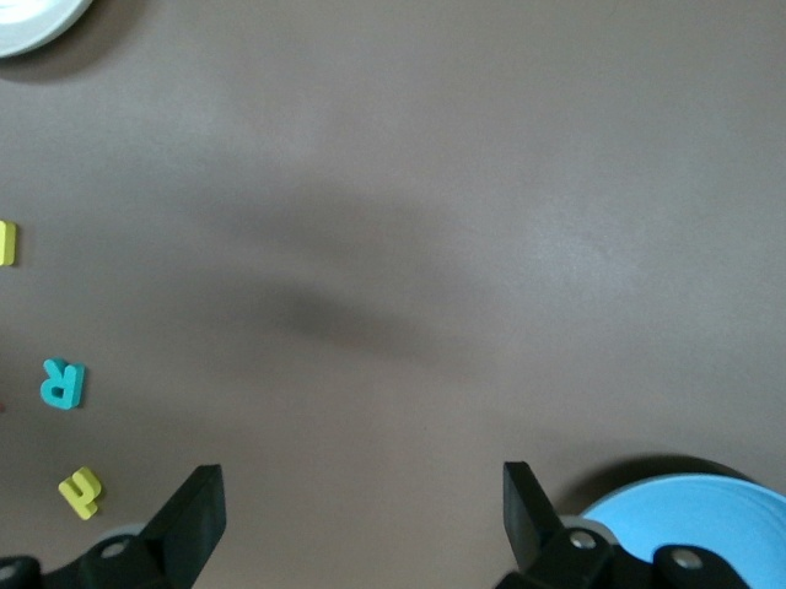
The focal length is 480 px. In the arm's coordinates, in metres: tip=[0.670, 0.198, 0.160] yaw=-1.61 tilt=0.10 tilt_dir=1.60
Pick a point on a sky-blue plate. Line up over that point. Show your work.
Sky-blue plate: at (700, 504)
Spot straight below the gripper: (402, 354)
Error right in the picture: about 0.199 m
Error up in the picture: about -0.100 m
Picture right, in the arm's axes = (cos(yaw), sin(yaw)) = (cos(-1.61), sin(-1.61)) = (-0.039, -0.999)
Picture up, in the arm's axes = (-sin(yaw), cos(yaw)) = (0.999, -0.039)
Move = error right * picture right + error up * picture up = 0.199 * (-0.039, -0.999) + (-0.100) * (0.999, -0.039) = (-0.108, -0.195) m
Goal = tip + move = (0.670, 0.198) + (-0.108, -0.195) = (0.562, 0.003) m
Distance to move = sqrt((-0.108)^2 + (-0.195)^2) = 0.223 m
Lined up before the move (within 0.02 m)? 0.223 >= 0.02, so no
